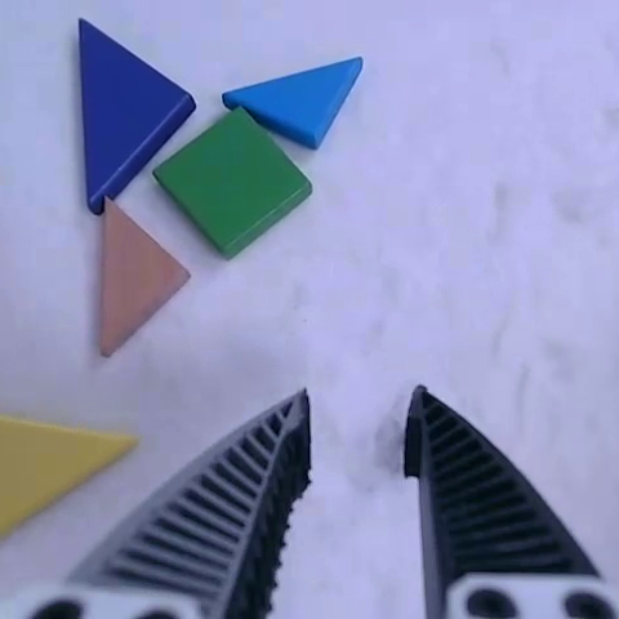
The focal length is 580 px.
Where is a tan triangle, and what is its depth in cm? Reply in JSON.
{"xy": [134, 274], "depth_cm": 17.8}
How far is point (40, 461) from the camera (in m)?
0.165
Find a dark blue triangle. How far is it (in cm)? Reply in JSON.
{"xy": [127, 110], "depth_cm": 18.9}
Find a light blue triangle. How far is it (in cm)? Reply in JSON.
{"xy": [299, 97], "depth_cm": 19.2}
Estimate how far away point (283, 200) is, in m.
0.182
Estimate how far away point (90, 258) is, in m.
0.185
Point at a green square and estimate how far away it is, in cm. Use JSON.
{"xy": [234, 179], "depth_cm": 18.3}
